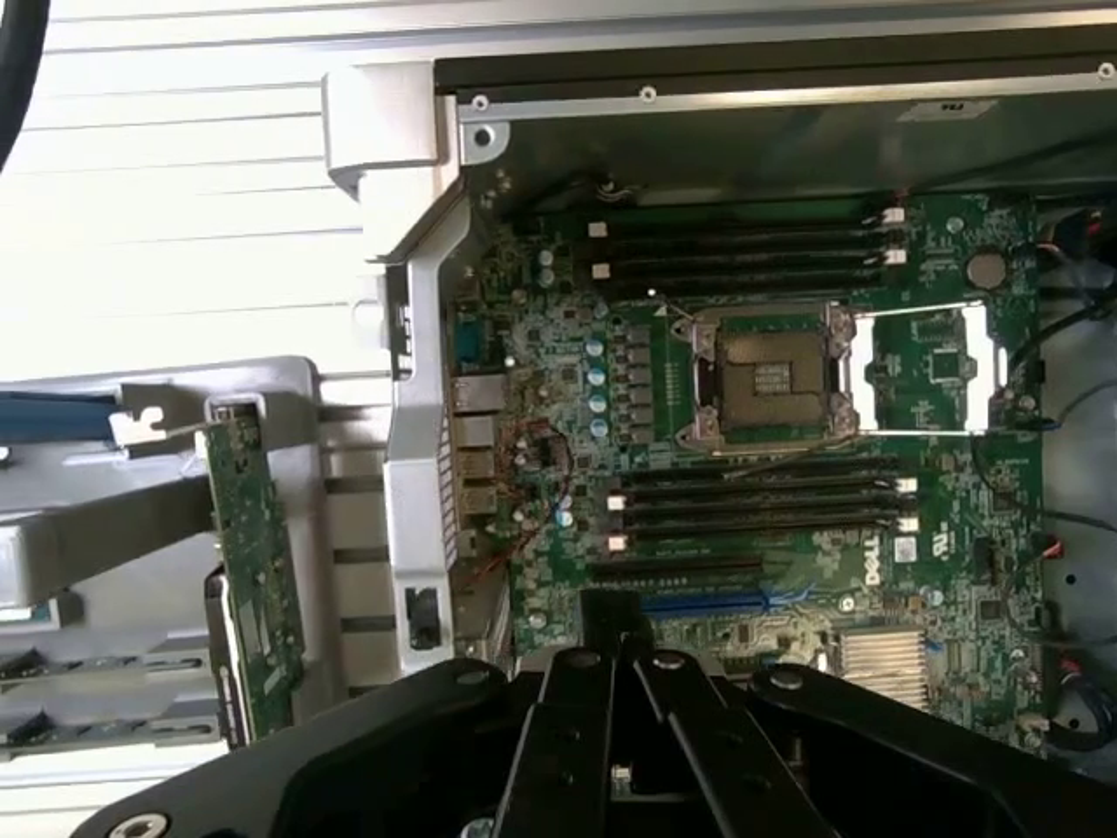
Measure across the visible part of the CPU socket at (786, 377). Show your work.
Real size ≈ 7.8 cm
Opposite edges: (694, 382), (847, 374)
Size in pixels = √((847 - 694)² + (382 - 374)²) = 153 px
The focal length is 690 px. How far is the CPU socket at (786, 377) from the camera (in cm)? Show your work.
Depth = focal length × real size / size in pixels = 690 × 7.8 / 153 = 35.2 cm
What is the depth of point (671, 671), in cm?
10.8
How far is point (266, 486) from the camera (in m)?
0.339
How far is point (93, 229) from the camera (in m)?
0.377
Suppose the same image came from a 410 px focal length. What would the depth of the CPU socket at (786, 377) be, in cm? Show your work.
Depth = focal length × real size / size in pixels = 410 × 7.8 / 153 = 20.9 cm
